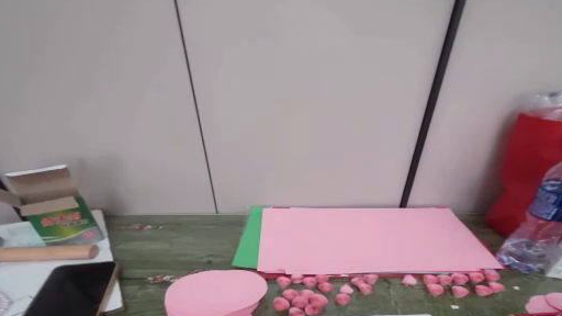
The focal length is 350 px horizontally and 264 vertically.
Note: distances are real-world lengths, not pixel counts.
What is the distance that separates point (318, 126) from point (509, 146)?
301mm

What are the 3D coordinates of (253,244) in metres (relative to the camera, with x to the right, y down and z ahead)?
(-0.042, 0.170, 0.503)

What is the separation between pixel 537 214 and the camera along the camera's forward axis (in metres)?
0.40

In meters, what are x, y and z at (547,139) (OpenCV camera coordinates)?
(0.367, -0.033, 0.490)

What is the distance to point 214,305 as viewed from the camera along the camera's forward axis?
1.175 feet

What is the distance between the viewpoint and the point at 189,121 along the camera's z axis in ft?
1.85

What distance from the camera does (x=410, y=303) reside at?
0.38 m

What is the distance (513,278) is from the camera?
0.43m

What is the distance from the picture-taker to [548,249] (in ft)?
1.44

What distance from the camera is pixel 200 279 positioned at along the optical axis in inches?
15.59

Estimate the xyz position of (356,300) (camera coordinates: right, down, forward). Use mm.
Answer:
(93, 230, 383)

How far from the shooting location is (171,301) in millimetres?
364

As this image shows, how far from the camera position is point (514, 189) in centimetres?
54.4
